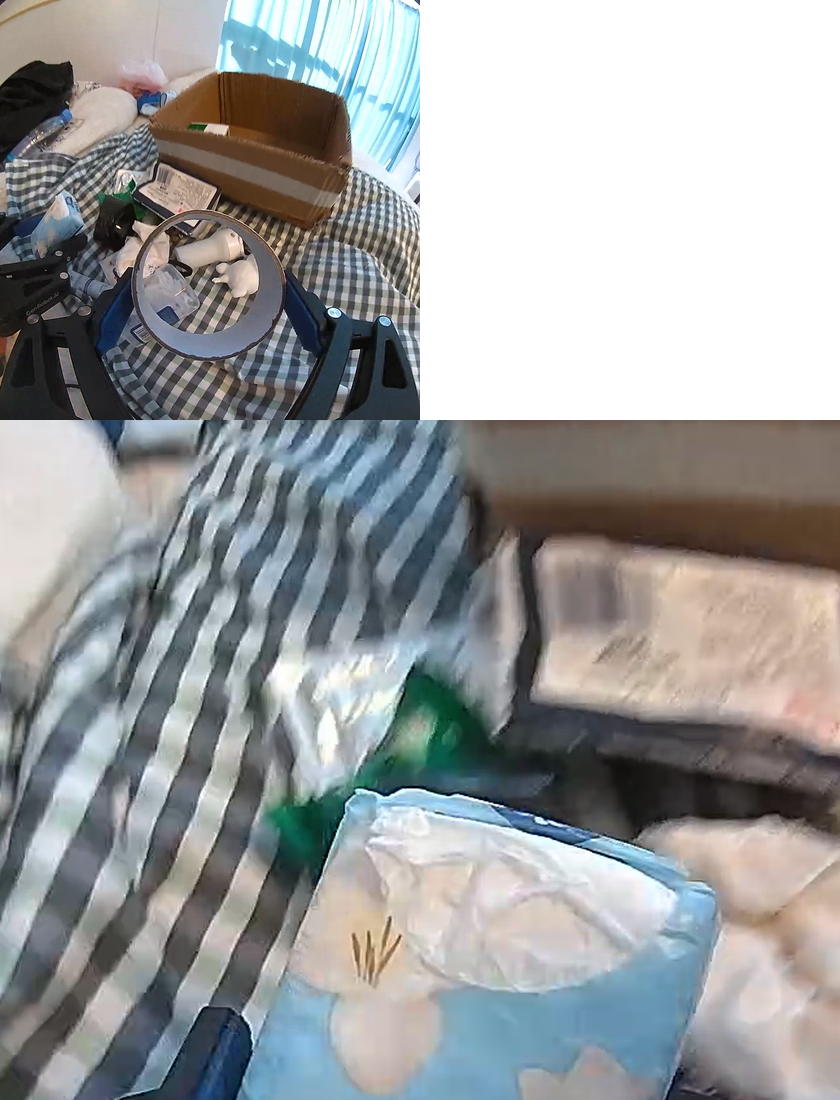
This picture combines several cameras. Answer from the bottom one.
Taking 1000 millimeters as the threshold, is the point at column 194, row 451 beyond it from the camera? no
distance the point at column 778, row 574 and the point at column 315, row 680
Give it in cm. about 17.1 centimeters
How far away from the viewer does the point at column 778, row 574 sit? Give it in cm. about 25.8 centimeters
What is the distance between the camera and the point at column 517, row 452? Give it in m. about 0.258 meters
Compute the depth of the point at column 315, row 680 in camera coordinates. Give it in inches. about 11.4 inches
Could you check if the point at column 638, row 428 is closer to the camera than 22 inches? yes
